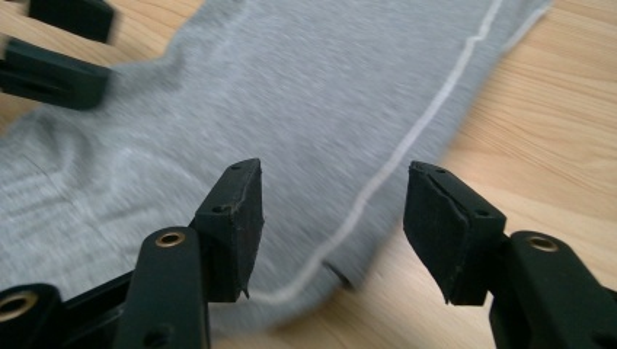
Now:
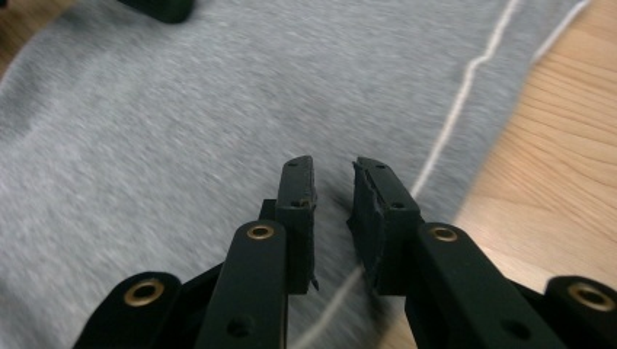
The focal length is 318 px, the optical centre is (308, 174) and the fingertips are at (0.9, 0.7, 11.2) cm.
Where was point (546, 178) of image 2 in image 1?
[505, 136]
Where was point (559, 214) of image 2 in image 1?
[516, 158]
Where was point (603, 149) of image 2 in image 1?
[545, 118]
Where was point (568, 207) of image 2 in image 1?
[522, 153]
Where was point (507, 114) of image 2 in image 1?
[476, 97]
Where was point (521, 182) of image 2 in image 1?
[489, 139]
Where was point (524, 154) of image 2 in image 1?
[489, 123]
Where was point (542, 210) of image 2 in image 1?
[504, 156]
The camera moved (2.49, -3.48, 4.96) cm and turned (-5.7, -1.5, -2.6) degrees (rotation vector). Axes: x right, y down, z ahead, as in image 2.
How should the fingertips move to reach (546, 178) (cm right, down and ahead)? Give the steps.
In image 1: (505, 136)
Lens distortion: small
With the camera's turn undone = (505, 136) rotated by (5.7, 1.5, 2.6) degrees = (522, 112)
Shift in y = 112 − 178 = -66 px
Pixels from centre = 112 − 174 = -62 px
Depth = (focal length × move down − pixels from centre × move ahead) / shift = (318 × (-3.48) − (-62) × 4.96) / (-66) = (-1106.64 − (-307.52)) / (-66) = -799.12 / (-66) = 12.1 cm
Right of the camera ≈ 9.2 cm
Down from the camera ≈ 0.2 cm
Offset = (right, down, depth) − fingertips = (9.2, 0.2, 12.1) − (0.9, 0.7, 11.2) = (8.3, -0.5, 0.9) cm
If I closed now, would that point be between the fingertips? no
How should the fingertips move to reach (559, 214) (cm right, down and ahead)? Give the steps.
In image 1: (516, 158)
Lens distortion: small
With the camera's turn undone = (516, 158) rotated by (5.7, 1.5, 2.6) degrees = (531, 135)
Shift in y = 135 − 214 = -79 px
Pixels from centre = 135 − 174 = -39 px
Depth = (focal length × move down − pixels from centre × move ahead) / shift = (318 × (-3.48) − (-39) × 4.96) / (-79) = (-1106.64 − (-193.44)) / (-79) = -913.2 / (-79) = 11.6 cm
Right of the camera = (x − centre x) × depth / focal length = (559 − 308) × 11.6 / 318 = 9.2 cm
Down from the camera = (y − centre y) × depth / focal length = (214 − 174) × 11.6 / 318 = 1.5 cm
Offset = (right, down, depth) − fingertips = (9.2, 1.5, 11.6) − (0.9, 0.7, 11.2) = (8.3, 0.8, 0.4) cm
If I closed now, would that point be between the fingertips? no
